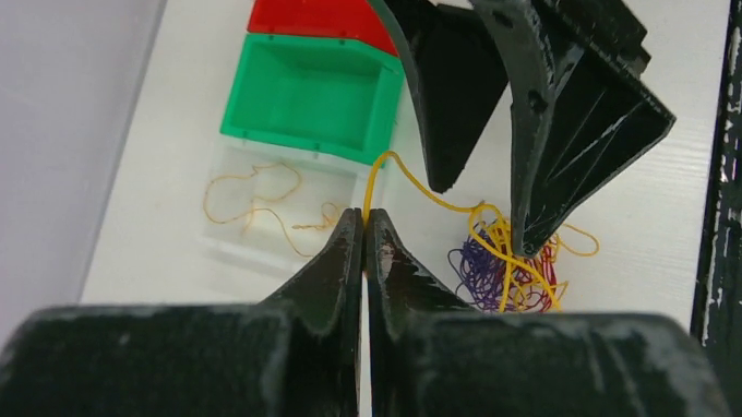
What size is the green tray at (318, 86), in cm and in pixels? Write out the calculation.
True span ≈ 18.3 cm
Opposite edges: (235, 76), (396, 109)
Span in pixels = √((396 − 235)² + (109 − 76)²) = 164 px
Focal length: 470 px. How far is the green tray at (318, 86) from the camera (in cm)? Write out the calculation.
Depth = focal length × true span ÷ span in pixels = 470 × 18.3 ÷ 164 = 52.4 cm
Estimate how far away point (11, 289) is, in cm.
57.9
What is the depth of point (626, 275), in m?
0.43
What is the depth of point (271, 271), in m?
0.55
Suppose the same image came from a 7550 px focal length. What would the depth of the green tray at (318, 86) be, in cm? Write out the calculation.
Depth = focal length × true span ÷ span in pixels = 7550 × 18.3 ÷ 164 = 842.5 cm
